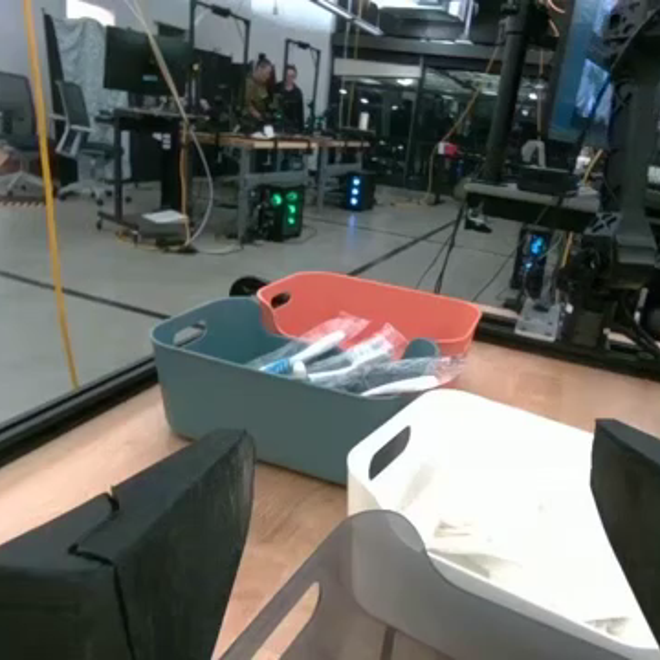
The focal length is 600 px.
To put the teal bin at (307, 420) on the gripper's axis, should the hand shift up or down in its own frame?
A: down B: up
A
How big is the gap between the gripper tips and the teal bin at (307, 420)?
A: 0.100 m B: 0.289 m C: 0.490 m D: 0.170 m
B
